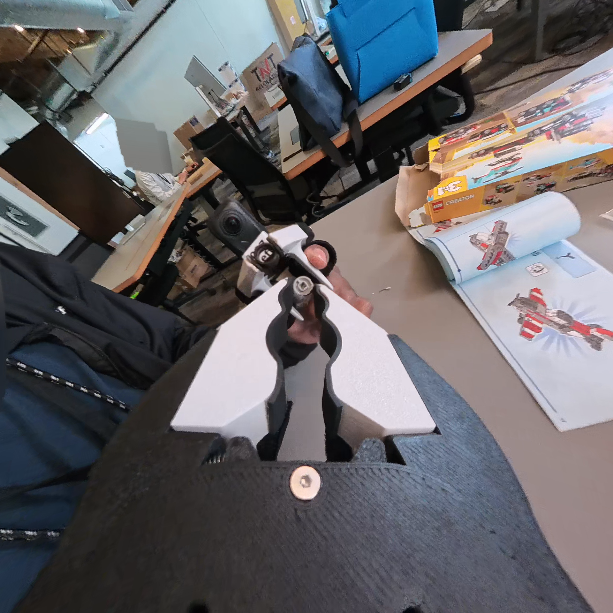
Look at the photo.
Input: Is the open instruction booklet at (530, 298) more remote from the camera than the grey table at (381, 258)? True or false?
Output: False
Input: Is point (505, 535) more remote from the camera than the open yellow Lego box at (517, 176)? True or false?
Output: False
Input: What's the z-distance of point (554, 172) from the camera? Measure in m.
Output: 0.327 m
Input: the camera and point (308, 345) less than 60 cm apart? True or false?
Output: True
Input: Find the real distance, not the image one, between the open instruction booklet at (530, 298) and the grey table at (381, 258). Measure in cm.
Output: 21.4 cm
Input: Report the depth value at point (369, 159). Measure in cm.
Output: 116.4 cm
